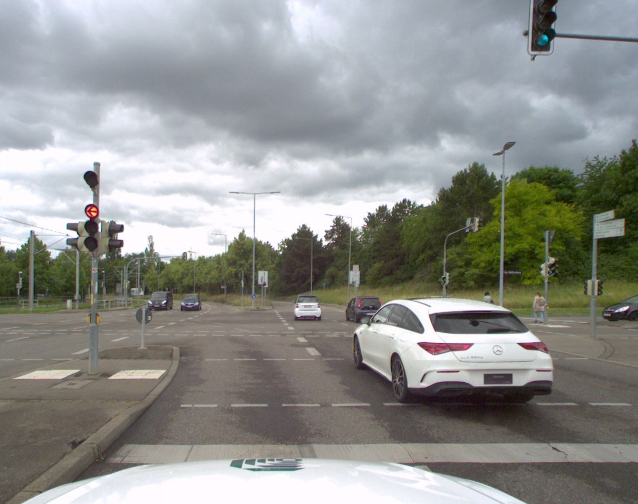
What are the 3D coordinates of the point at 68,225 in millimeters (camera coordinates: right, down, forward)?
(-4641, -483, 7645)

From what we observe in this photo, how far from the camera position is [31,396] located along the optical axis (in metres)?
5.75

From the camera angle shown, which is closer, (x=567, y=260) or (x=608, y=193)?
(x=567, y=260)

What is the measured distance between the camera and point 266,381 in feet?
24.3

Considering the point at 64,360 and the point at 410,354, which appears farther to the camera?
the point at 64,360

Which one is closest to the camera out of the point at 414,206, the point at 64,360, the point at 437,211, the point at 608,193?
the point at 64,360

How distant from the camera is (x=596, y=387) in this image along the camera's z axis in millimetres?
7415

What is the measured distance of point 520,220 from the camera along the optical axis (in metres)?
48.9

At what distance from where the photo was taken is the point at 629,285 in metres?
45.2

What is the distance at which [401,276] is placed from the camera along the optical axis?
6944cm

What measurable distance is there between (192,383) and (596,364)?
8.29 m

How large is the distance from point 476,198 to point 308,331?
42.6 m

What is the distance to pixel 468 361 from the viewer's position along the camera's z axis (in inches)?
205

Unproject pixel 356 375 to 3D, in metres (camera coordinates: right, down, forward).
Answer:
(0.63, 2.24, 8.04)

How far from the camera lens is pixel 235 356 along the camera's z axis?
10.3 m

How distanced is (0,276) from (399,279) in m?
56.3

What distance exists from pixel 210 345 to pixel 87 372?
4789 mm

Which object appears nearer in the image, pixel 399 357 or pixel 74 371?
pixel 399 357

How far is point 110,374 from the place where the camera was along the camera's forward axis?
296 inches

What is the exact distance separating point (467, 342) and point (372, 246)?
244 feet

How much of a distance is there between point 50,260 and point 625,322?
72884 millimetres

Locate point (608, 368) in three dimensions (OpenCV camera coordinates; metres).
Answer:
(5.59, 2.31, 9.37)

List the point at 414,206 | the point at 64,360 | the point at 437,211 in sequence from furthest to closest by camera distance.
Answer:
the point at 414,206 > the point at 437,211 > the point at 64,360
